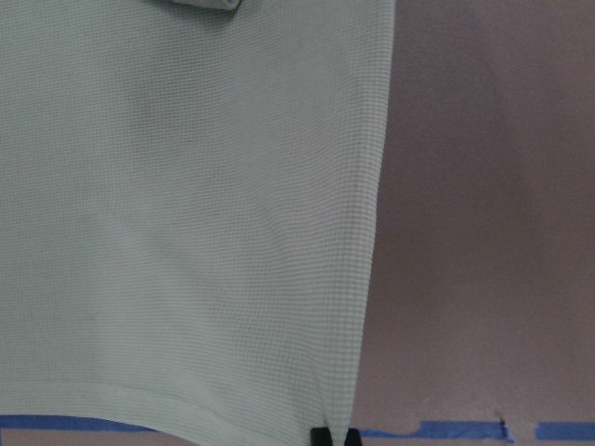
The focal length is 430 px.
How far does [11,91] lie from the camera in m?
0.26

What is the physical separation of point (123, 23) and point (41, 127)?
3.11 inches

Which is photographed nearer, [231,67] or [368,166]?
[368,166]

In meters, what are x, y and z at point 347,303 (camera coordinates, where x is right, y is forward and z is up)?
(0.019, 0.164, -0.031)

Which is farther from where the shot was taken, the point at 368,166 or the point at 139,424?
the point at 139,424

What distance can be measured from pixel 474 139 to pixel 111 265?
216mm

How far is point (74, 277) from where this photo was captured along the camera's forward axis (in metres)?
0.26

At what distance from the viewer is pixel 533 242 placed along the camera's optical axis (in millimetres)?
226

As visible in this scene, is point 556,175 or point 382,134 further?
point 556,175

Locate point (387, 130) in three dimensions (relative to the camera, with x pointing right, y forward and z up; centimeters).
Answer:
(4.8, 23.4, 5.0)

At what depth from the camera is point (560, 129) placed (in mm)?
221

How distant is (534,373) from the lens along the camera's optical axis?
0.754 feet

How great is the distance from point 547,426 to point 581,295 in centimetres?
7.2

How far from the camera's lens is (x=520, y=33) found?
0.22 meters

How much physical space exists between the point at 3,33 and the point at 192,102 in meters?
0.13

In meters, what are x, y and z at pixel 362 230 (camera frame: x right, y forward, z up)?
(0.026, 0.174, -0.004)

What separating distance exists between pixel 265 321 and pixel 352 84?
0.384 ft

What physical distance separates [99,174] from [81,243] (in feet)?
0.14

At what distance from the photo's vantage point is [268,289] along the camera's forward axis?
0.21m

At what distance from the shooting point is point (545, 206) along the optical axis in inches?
8.84

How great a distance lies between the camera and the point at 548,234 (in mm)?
225
